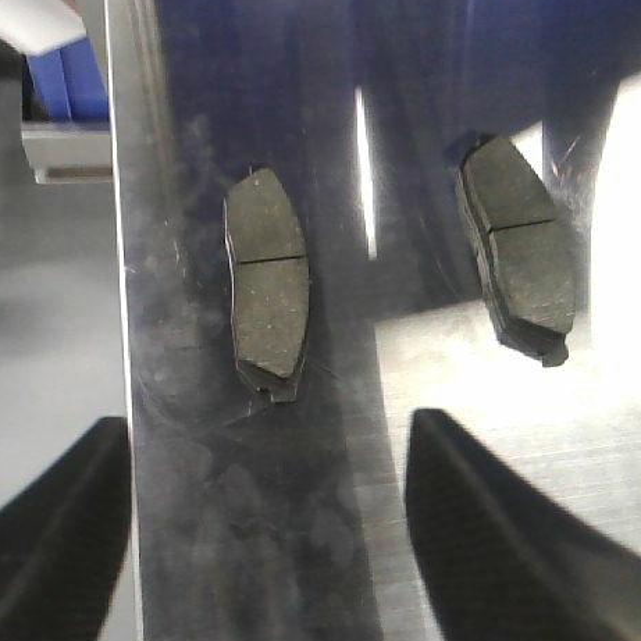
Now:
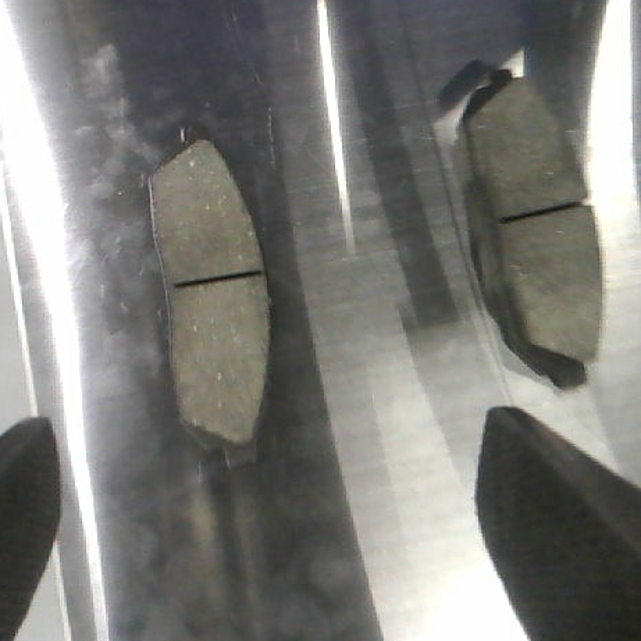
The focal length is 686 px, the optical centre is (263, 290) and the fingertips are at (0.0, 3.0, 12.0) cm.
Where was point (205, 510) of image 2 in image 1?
[252, 437]
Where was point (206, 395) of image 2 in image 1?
[258, 339]
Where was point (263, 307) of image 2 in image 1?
[305, 279]
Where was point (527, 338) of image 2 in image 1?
[513, 313]
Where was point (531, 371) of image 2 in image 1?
[520, 346]
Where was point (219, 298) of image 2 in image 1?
[272, 272]
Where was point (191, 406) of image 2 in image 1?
[246, 347]
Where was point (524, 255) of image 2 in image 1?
[509, 253]
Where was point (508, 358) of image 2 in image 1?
[500, 335]
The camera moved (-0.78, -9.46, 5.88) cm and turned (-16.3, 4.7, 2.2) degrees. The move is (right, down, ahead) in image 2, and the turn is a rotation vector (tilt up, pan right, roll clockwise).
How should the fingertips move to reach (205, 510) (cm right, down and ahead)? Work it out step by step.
In image 1: (252, 437)
Lens distortion: small
Corrected for the turn = (252, 437) rotated by (16.3, -4.7, -2.2) degrees = (198, 241)
Disparity in y = 241 - 510 = -269 px
Pixels from centre = 241 - 290 = -49 px
Depth = (focal length * move down - pixels from centre * move ahead) / disparity = (686 * (-9.46) - (-49) * 5.88) / (-269) = (-6489.56 - (-288.12)) / (-269) = -6201.44 / (-269) = 23.1 cm
Right of the camera = (x - centre x) * depth / focal length = (205 - 263) * 23.1 / 686 = -2.0 cm
Down from the camera = (y - centre y) * depth / focal length = (510 - 290) * 23.1 / 686 = 7.4 cm
Offset = (right, down, depth) - fingertips = (-2.0, 7.4, 23.1) - (0.0, 3.0, 12.0) = (-2.0, 4.4, 11.1) cm
Between the fingers? no
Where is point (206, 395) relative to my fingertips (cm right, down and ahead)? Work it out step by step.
In image 1: (258, 339)
Lens distortion: small
Corrected for the turn = (258, 339) rotated by (16.3, -4.7, -2.2) degrees = (199, 143)
Disparity in y = 143 - 395 = -252 px
Pixels from centre = 143 - 290 = -147 px
Depth = (focal length * move down - pixels from centre * move ahead) / disparity = (686 * (-9.46) - (-147) * 5.88) / (-252) = (-6489.56 - (-864.36)) / (-252) = -5625.2 / (-252) = 22.3 cm
Right of the camera = (x - centre x) * depth / focal length = (206 - 263) * 22.3 / 686 = -1.9 cm
Down from the camera = (y - centre y) * depth / focal length = (395 - 290) * 22.3 / 686 = 3.4 cm
Offset = (right, down, depth) - fingertips = (-1.9, 3.4, 22.3) - (0.0, 3.0, 12.0) = (-1.9, 0.4, 10.3) cm
Between the fingers? no
